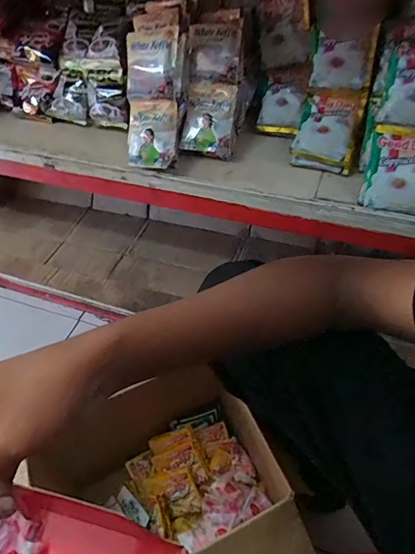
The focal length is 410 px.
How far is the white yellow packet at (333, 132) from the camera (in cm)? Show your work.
Edges: (336, 90), (318, 170)
Physical size ≈ 13.0 cm
Size in pixels = √((336 − 318)² + (170 − 90)²) = 82 px
Distance from the camera = focal length × physical size ÷ size in pixels = 410 × 13.0 ÷ 82 = 65.0 cm
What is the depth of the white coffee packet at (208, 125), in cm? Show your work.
Edges: (208, 82), (208, 155)
Physical size ≈ 12.1 cm
Size in pixels = 155 − 82 = 73 px
Distance from the camera = focal length × physical size ÷ size in pixels = 410 × 12.1 ÷ 73 = 68.0 cm
